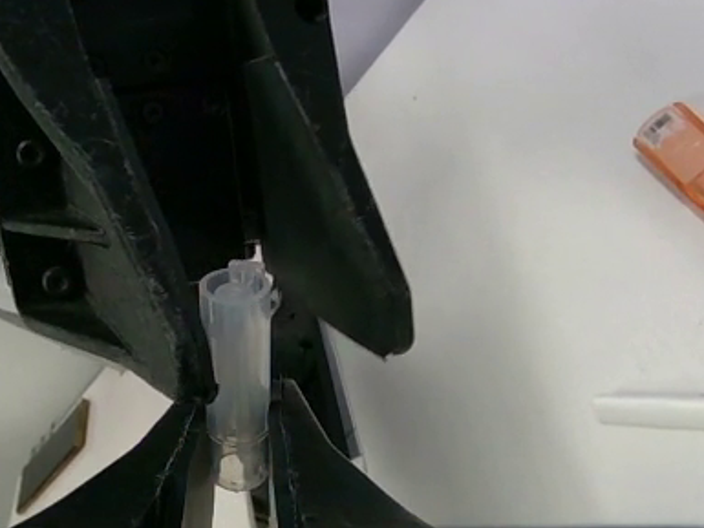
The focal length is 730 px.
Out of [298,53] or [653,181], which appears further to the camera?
[653,181]

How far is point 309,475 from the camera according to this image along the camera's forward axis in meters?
0.093

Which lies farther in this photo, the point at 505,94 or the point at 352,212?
the point at 505,94

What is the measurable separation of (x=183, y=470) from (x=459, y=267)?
13.62 inches

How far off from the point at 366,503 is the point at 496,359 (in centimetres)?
29.5

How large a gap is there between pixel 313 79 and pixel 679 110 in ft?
0.813

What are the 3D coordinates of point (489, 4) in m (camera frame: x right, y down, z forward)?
(0.098, -0.189, 0.550)

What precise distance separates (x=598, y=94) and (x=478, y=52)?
14.0cm

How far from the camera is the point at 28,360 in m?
0.840

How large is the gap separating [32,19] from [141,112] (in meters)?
0.041

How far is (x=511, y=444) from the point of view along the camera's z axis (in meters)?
0.336

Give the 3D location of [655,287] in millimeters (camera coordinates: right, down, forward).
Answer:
(127, 11, 320)

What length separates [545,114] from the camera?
1.432 feet

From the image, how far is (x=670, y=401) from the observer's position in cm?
28.4

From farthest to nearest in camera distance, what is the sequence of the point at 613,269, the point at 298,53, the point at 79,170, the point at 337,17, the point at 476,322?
the point at 337,17, the point at 476,322, the point at 613,269, the point at 298,53, the point at 79,170

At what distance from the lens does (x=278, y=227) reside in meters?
0.165

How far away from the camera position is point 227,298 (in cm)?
11.4

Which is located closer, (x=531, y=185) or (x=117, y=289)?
(x=117, y=289)

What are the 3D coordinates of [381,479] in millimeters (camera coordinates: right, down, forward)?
(16, 117, 391)

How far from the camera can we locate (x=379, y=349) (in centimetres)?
12.9

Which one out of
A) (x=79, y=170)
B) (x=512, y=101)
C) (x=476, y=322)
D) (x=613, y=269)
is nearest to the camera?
(x=79, y=170)

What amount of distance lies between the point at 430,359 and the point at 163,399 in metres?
0.357

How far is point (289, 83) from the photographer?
0.480 feet
